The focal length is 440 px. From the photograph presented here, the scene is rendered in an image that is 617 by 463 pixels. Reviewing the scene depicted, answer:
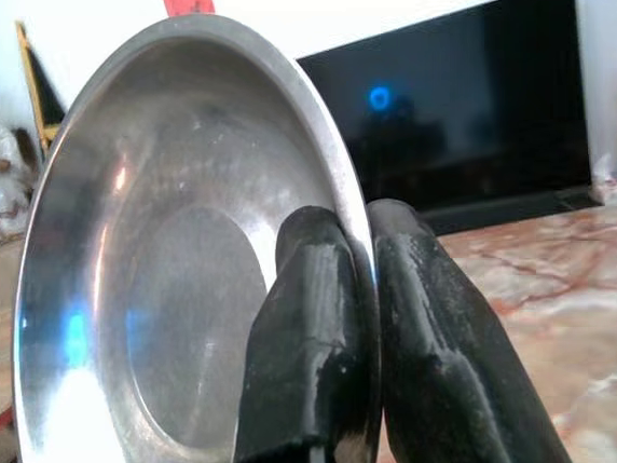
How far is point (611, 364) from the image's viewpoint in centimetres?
38.8

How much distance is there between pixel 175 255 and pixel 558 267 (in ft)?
1.997

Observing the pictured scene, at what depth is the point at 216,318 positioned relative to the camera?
0.149m

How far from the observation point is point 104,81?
15.8 cm

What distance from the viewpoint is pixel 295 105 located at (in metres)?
0.090

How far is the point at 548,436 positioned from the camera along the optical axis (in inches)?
2.51

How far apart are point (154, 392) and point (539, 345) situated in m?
0.410

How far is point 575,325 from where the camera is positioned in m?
0.464

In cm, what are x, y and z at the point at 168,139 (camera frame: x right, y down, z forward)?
(-5.4, -3.5, 16.6)

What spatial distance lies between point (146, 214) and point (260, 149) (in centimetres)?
7.1

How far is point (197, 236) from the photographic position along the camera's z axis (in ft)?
0.523

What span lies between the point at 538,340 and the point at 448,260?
45.6 centimetres

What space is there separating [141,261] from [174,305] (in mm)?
29

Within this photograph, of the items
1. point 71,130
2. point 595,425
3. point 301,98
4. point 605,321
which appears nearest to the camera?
point 301,98

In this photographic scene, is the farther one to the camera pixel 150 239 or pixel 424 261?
pixel 150 239

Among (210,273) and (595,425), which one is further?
(595,425)

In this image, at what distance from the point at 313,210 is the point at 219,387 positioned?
0.087m

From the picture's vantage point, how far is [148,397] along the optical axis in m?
0.173

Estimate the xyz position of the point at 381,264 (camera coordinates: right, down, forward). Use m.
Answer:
(0.012, 0.006, 0.073)

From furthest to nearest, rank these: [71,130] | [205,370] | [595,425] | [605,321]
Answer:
[605,321] → [595,425] → [71,130] → [205,370]

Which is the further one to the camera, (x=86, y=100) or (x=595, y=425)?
(x=595, y=425)

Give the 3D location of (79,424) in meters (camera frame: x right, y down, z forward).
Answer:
(-0.095, 0.080, 0.179)

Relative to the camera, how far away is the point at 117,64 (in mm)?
149
